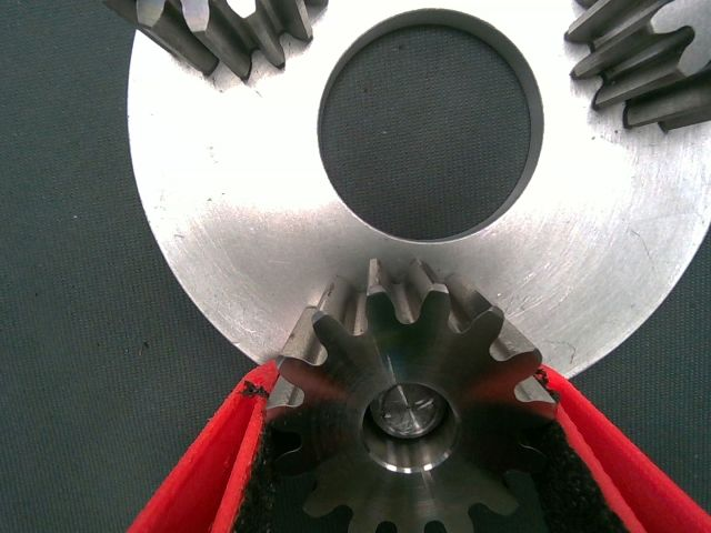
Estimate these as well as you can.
Depth reading at the round plate at pixel (222,255)?
Answer: 10.0 centimeters
how far behind the gear at pixel (404,405), depth-wise, is pixel (678,281)?
Answer: 3.1 centimeters
Which is nearest the camera out of pixel (398,312) and pixel (162,250)?
Answer: pixel (398,312)
